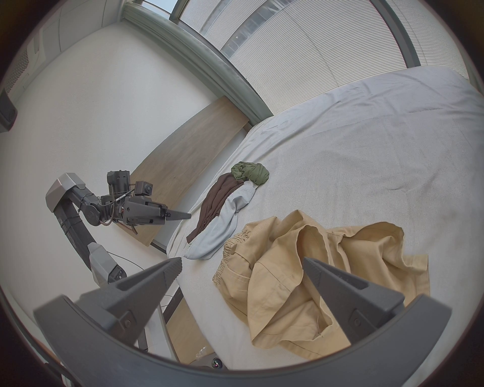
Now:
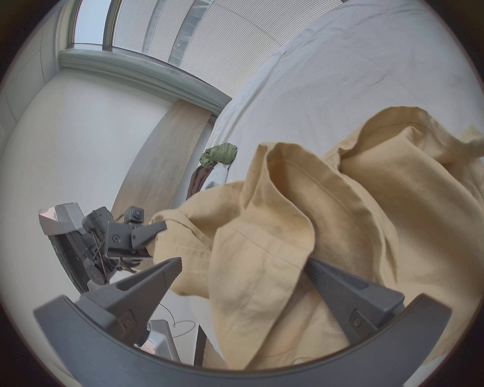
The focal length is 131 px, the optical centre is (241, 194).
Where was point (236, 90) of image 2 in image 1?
[280, 108]
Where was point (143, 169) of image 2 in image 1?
[171, 150]
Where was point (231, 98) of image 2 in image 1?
[271, 114]
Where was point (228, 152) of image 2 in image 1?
[261, 175]
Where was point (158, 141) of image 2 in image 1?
[193, 129]
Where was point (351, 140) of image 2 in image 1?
[352, 232]
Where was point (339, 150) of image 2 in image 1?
[344, 235]
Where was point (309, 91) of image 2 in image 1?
[345, 163]
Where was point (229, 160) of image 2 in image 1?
[260, 182]
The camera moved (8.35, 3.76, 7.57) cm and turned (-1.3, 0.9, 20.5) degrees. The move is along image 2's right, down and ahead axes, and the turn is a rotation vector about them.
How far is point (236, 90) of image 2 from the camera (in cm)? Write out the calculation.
In image 1: (280, 108)
Lens distortion: too large to triangulate
Depth by eye ≈ 103.2 cm
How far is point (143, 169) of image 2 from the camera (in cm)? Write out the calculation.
In image 1: (171, 150)
Lens distortion: too large to triangulate
Depth by eye ≈ 79.9 cm
